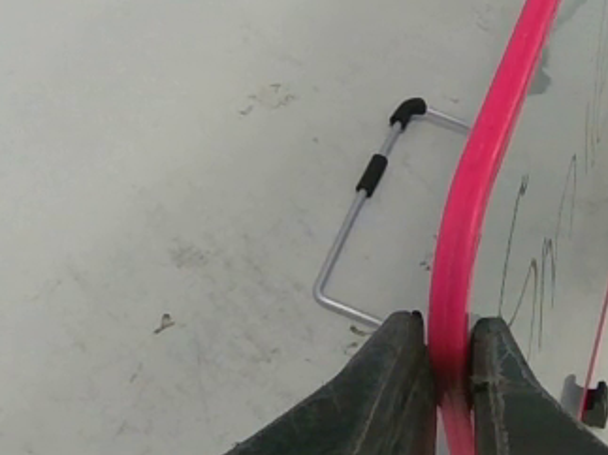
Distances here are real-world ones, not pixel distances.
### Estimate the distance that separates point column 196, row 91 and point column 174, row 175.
6.0cm

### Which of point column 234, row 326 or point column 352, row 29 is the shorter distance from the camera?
Point column 234, row 326

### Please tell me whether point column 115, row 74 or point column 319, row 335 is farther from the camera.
Point column 115, row 74

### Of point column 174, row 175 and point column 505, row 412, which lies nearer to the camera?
Point column 505, row 412

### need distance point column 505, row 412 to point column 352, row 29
47.6cm

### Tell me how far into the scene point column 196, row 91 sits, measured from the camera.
49.1cm

